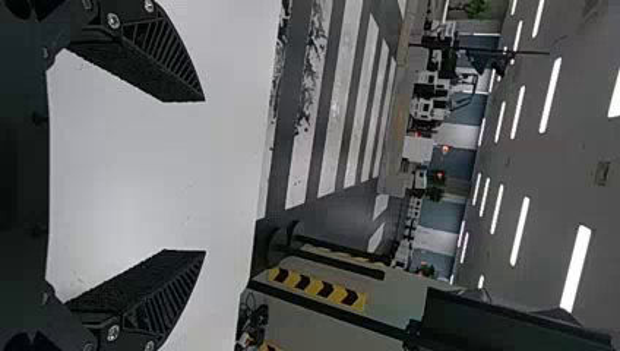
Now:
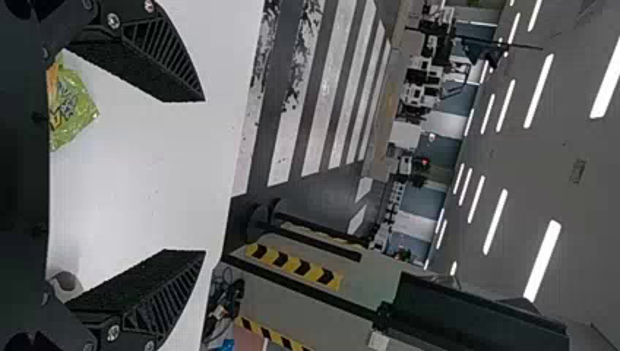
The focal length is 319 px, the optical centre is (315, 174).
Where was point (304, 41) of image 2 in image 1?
[312, 66]
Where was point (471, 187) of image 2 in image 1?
[491, 197]
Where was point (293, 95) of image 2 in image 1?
[304, 118]
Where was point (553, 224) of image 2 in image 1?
[582, 230]
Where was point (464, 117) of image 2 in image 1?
[476, 127]
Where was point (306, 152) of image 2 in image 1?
[321, 173]
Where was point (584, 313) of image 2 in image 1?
out of view
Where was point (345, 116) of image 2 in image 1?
[357, 135]
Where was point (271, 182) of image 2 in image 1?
[288, 205]
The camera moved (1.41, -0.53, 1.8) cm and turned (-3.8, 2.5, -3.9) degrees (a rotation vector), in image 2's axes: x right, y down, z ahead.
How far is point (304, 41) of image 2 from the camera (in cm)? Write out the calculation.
Same point in image 1: (312, 66)
Lens distortion: small
With the camera's turn undone = (312, 66) rotated by (3.8, -2.5, 3.9) degrees = (306, 41)
Parallax in x = 306 - 304 = 2 px, too small to triangulate
Depth ≈ 256.8 cm
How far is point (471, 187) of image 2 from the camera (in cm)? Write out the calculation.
Same point in image 1: (491, 197)
Lens distortion: small
With the camera's turn undone = (491, 197) rotated by (3.8, -2.5, 3.9) degrees = (471, 187)
Parallax in x = 471 - 471 = 0 px, too small to triangulate
Depth ≈ 905.6 cm
